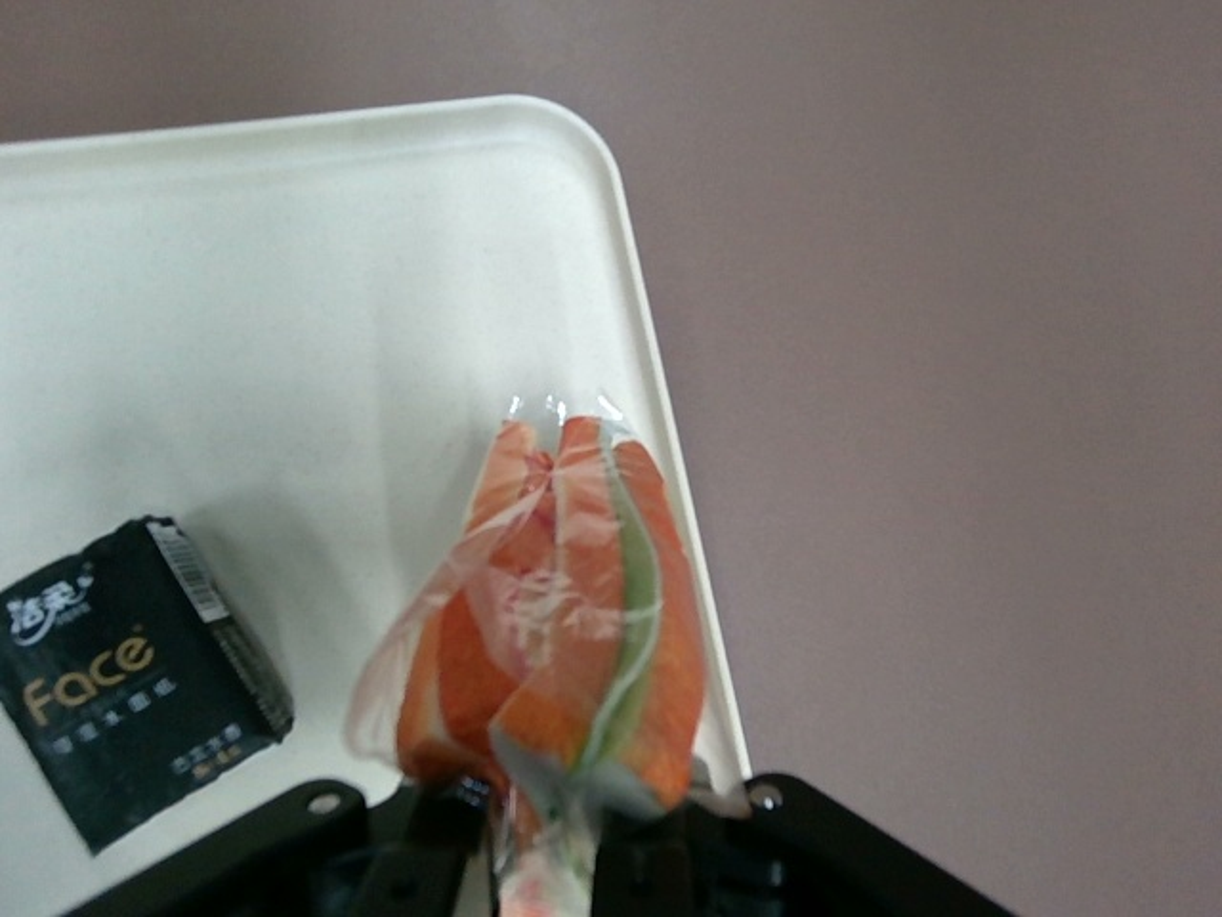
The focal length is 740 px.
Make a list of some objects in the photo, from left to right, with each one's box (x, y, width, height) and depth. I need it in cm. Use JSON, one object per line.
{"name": "white tray", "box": [0, 97, 748, 820], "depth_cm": 23.6}
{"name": "black tissue pack", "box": [0, 516, 292, 336], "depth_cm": 19.3}

